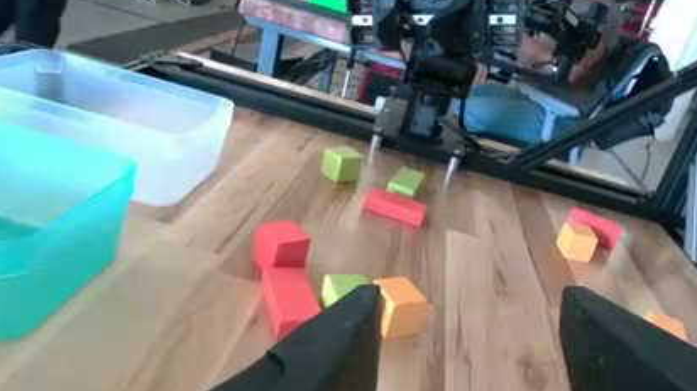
how much further forward from the jaw tips to the orange block at (405, 315)
Answer in cm. No need to be exact. Number only.
23

In the wrist view, how should the gripper be shifted to sit in line with the orange block at (405, 315) in cm? No need to be exact. Number only. Count right and down as positive.
(-3, 13)

